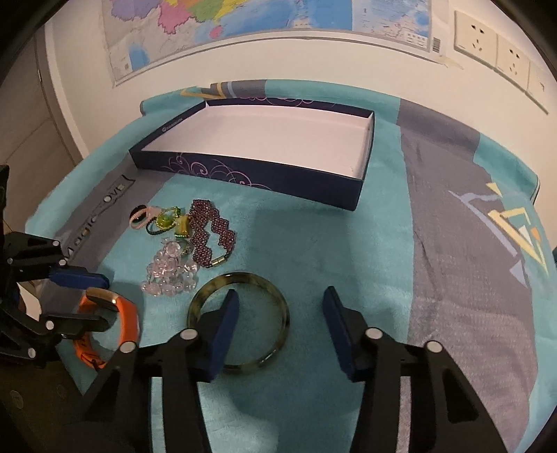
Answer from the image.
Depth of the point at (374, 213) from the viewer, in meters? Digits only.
0.165

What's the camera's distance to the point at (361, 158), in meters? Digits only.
0.214

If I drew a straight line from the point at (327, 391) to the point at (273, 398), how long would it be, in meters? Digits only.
0.029

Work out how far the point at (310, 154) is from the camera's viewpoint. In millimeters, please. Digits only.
221

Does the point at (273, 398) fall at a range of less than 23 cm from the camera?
yes

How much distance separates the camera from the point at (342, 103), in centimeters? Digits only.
31.2

